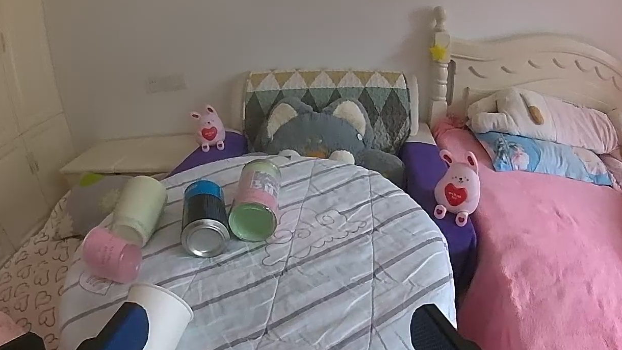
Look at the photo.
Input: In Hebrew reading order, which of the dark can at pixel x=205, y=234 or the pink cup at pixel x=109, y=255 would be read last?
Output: the pink cup
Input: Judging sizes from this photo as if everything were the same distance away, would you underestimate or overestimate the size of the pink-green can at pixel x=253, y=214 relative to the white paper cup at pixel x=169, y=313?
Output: underestimate
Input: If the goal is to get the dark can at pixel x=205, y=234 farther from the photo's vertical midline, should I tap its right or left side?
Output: right
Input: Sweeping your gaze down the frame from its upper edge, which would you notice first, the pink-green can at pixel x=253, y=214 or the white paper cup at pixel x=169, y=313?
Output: the pink-green can
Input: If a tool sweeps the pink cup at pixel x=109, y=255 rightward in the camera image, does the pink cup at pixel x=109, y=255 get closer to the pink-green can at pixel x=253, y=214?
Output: yes
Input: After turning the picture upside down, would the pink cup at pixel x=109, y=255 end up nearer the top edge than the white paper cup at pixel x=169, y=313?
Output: no
